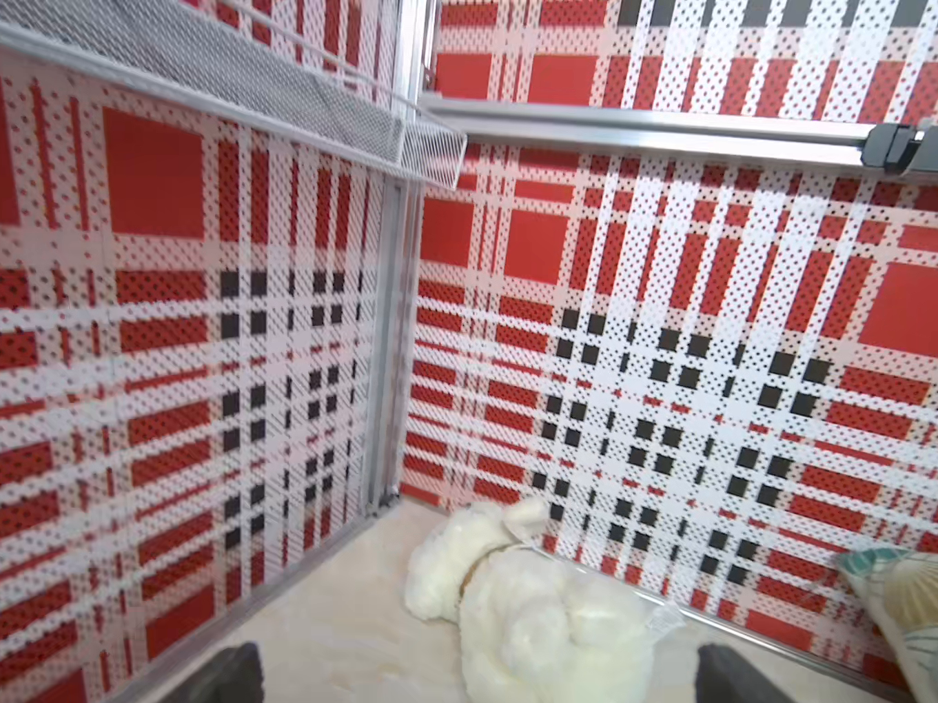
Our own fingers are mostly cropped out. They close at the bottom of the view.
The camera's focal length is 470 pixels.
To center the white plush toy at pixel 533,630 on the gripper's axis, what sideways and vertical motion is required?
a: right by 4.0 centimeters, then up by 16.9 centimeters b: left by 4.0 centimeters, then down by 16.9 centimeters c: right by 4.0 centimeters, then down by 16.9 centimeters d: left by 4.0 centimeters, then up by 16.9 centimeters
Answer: c
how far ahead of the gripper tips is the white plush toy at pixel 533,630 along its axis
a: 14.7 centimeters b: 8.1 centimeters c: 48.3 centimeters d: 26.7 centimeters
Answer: a
